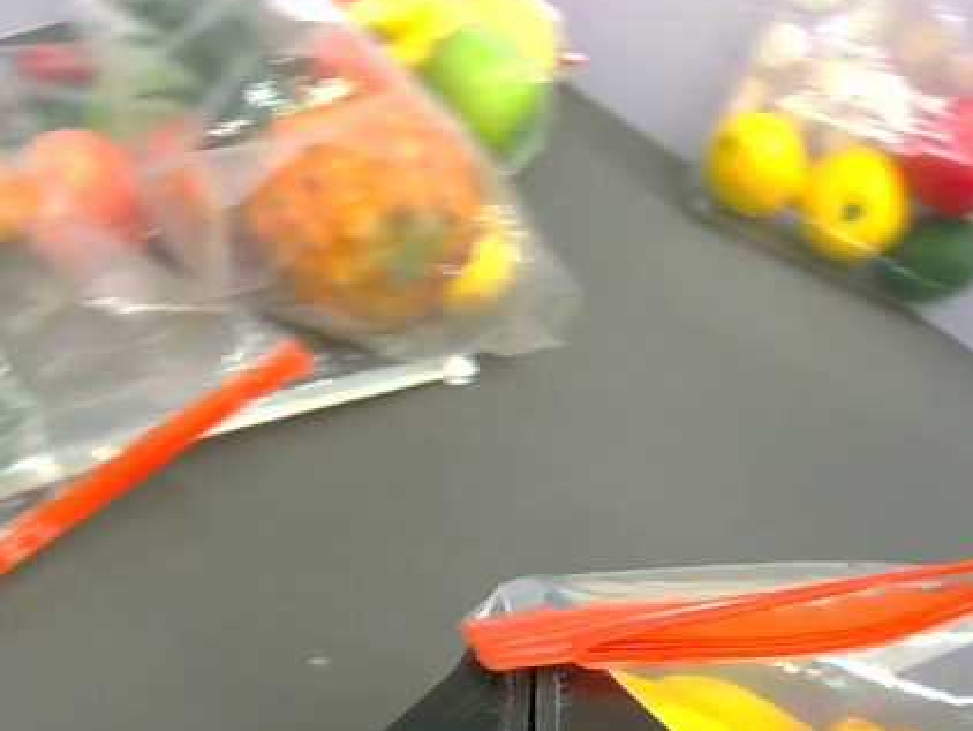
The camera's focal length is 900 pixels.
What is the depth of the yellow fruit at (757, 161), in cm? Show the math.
Actual size ≈ 6.8 cm
Edges: (757, 114), (757, 215)
Size in pixels = 215 - 114 = 101 px
Depth = focal length × actual size / size in pixels = 900 × 6.8 / 101 = 60.6 cm
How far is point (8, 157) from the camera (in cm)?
39.0
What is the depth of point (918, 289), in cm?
66.5
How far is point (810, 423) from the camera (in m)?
0.56
